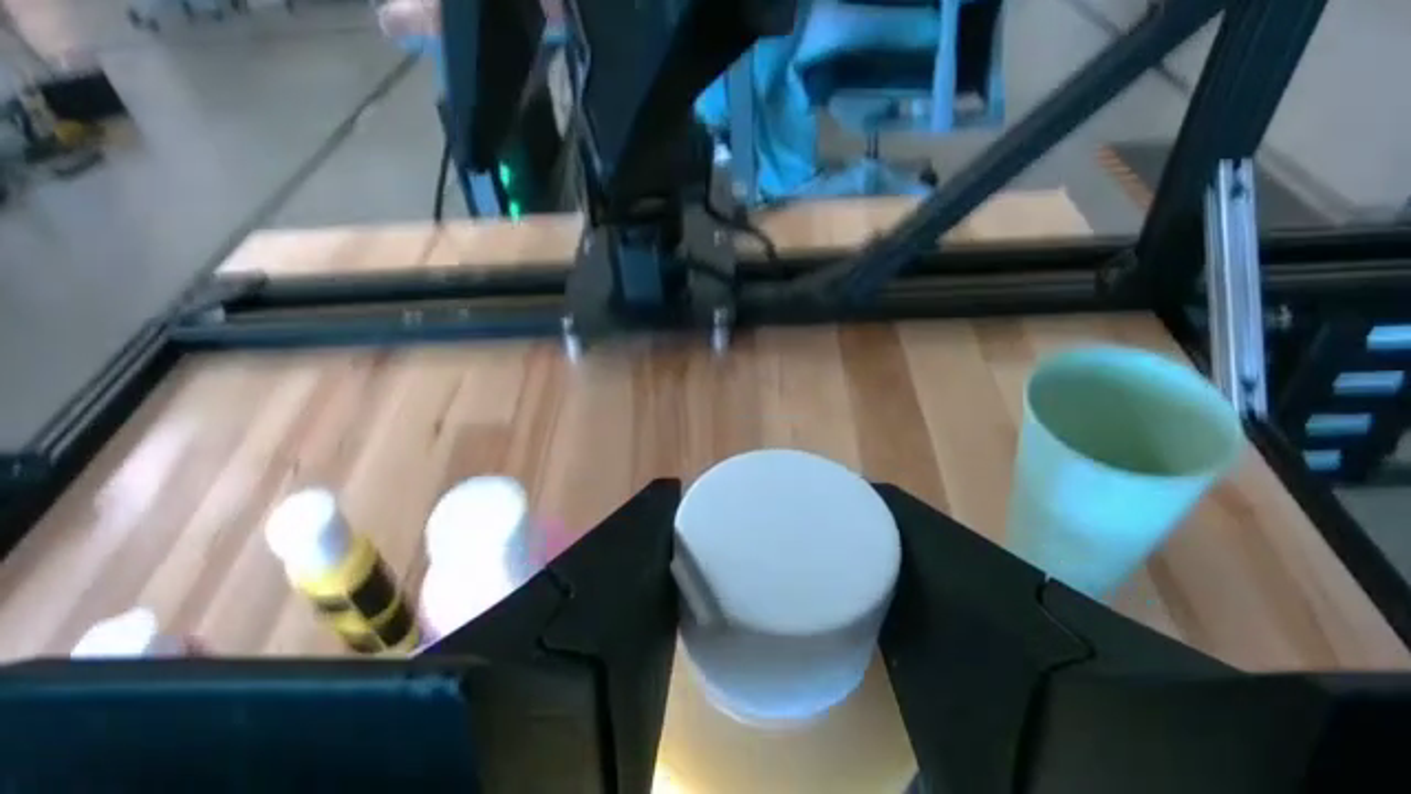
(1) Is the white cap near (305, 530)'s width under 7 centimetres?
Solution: Yes
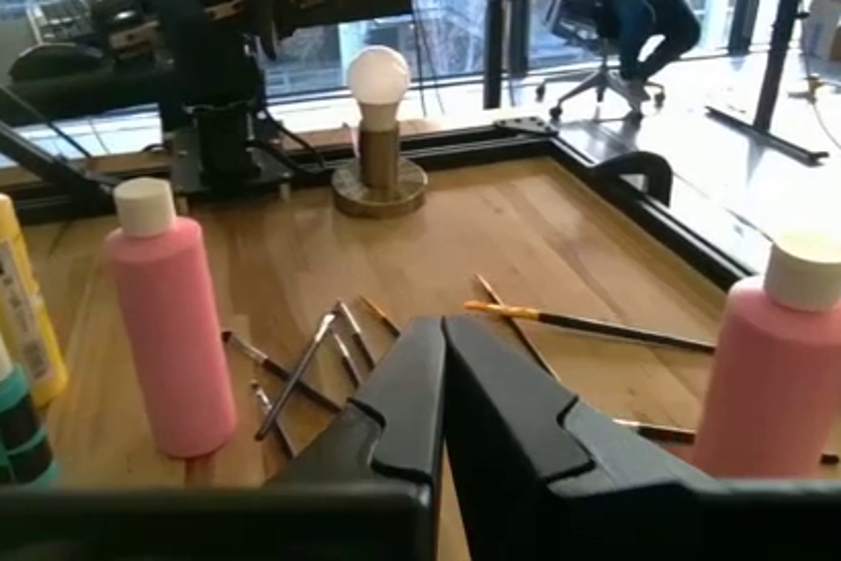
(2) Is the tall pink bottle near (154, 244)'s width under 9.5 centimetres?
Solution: Yes
